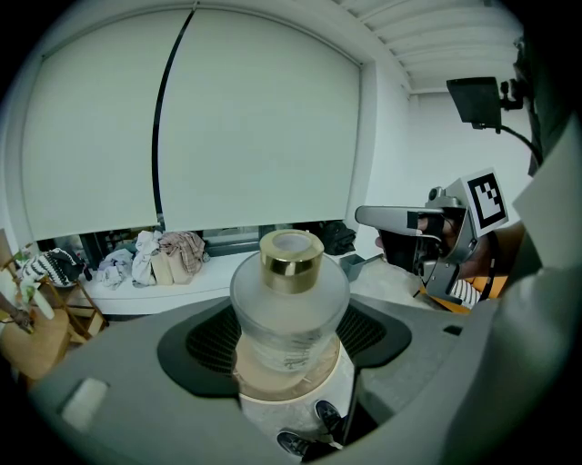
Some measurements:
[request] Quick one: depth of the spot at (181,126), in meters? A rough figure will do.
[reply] 0.60 meters
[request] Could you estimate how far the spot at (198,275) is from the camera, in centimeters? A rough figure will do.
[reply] 87 centimeters
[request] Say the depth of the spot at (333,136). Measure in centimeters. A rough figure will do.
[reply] 113 centimeters
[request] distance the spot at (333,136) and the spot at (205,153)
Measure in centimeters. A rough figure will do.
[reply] 111 centimeters
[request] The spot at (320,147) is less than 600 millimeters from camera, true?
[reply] no
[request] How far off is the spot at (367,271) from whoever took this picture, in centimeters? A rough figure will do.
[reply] 175 centimeters
